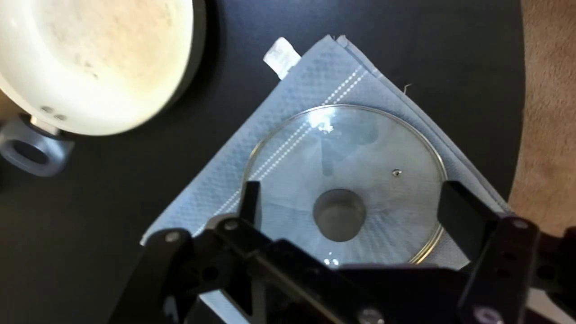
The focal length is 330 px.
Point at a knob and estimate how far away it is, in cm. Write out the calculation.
Location: (339, 215)
Opposite edges: (312, 215), (366, 215)
Size in pixels = 366 - 312 = 54 px
True size ≈ 6.8 cm
Depth = focal length × true size / size in pixels = 330 × 6.8 / 54 = 41.6 cm
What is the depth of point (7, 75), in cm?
37.5
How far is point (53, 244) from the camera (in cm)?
53.0
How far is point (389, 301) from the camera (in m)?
0.085
